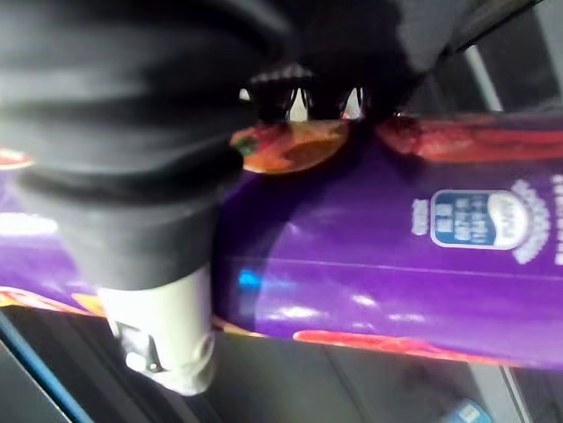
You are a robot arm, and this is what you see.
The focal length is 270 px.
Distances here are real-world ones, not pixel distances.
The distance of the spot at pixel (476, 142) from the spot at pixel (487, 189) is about 1.5 centimeters.
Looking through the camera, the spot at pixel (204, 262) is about 6.9 centimeters away.
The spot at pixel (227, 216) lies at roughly 8.0 centimeters from the camera.
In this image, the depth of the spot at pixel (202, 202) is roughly 5.6 centimeters.
